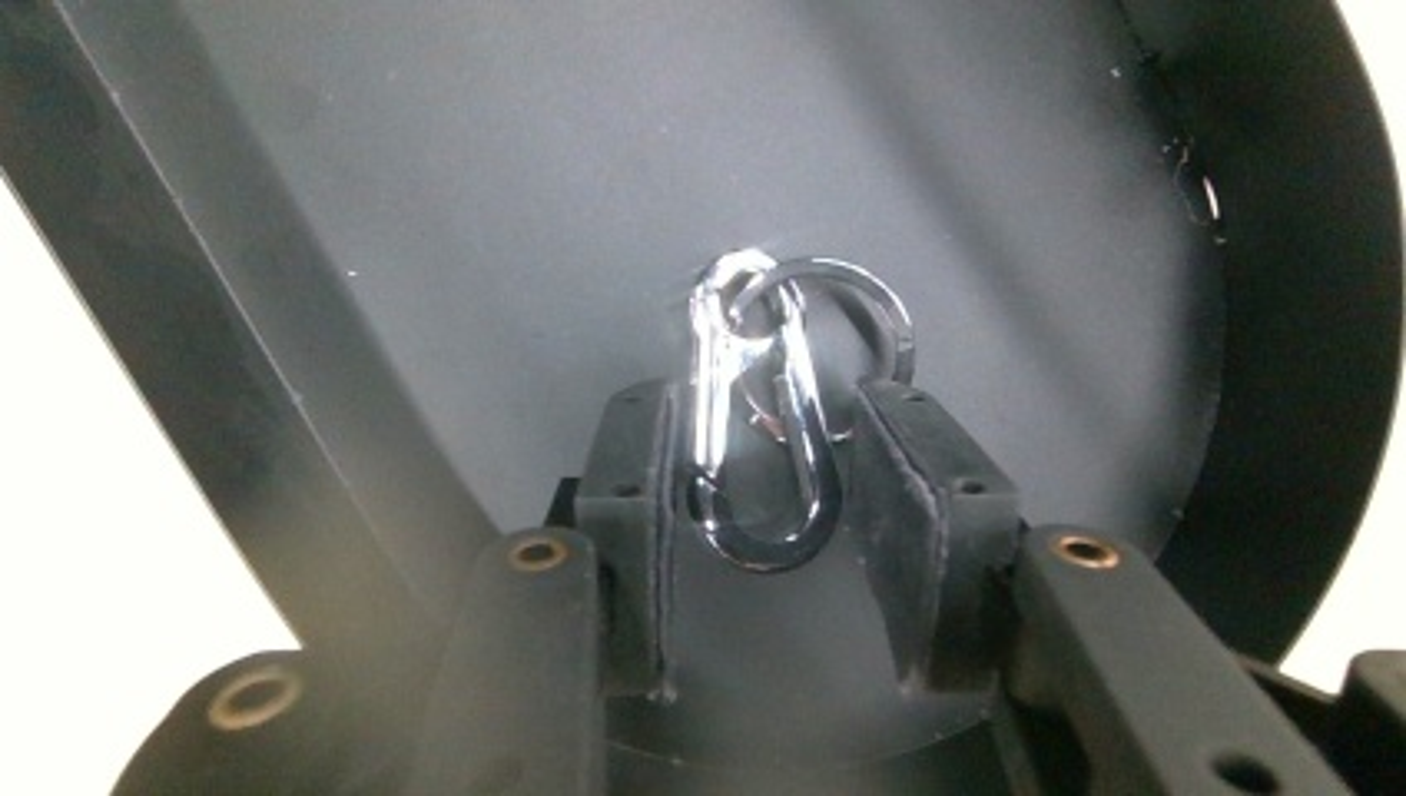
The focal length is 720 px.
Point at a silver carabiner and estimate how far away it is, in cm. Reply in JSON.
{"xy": [731, 353], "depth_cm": 9.7}
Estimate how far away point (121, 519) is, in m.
0.120
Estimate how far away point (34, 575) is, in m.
0.120
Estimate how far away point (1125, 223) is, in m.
0.118
